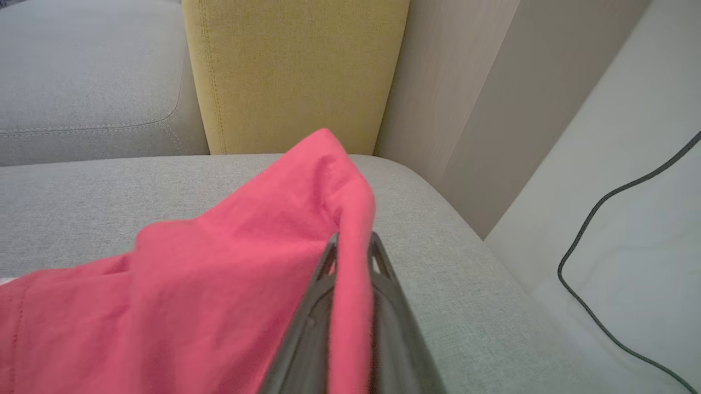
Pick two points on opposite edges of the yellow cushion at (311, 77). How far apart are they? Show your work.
Physical size ≈ 29.8 cm
Endpoints: (194, 77), (392, 77)
Size in the image = 392 - 194 = 198 px
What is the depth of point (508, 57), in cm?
31.2
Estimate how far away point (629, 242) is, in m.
0.384
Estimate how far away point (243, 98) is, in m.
0.383
